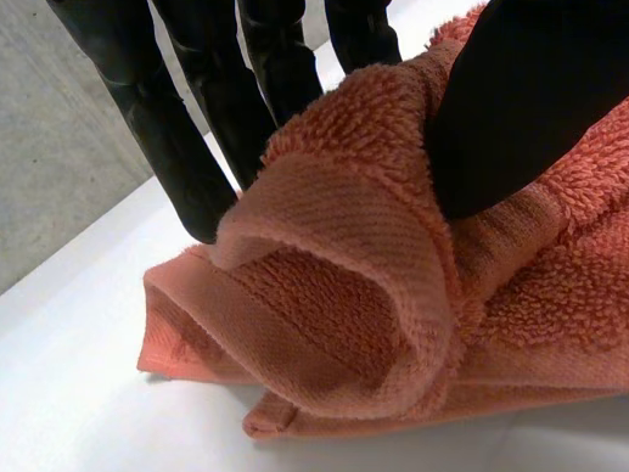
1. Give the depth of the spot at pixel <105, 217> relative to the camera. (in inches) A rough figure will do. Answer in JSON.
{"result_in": 21}
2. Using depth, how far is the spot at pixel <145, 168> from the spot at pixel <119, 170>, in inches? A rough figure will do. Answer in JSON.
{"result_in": 1}
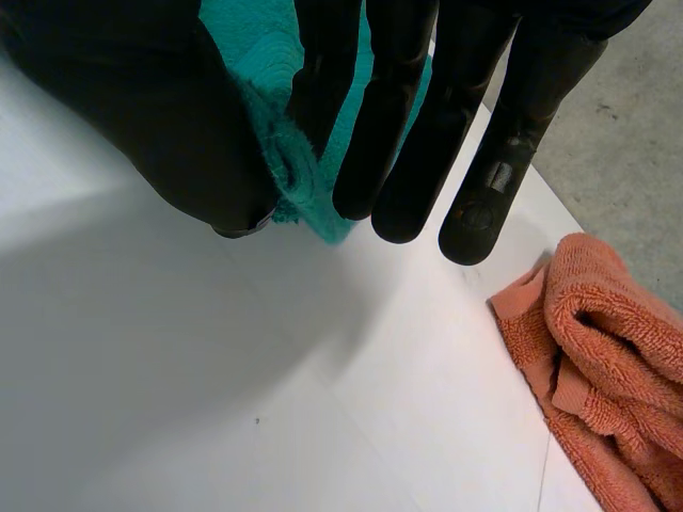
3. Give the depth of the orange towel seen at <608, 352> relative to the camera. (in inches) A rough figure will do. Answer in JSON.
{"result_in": 8}
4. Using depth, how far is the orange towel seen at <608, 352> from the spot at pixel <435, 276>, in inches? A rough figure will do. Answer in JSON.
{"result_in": 4}
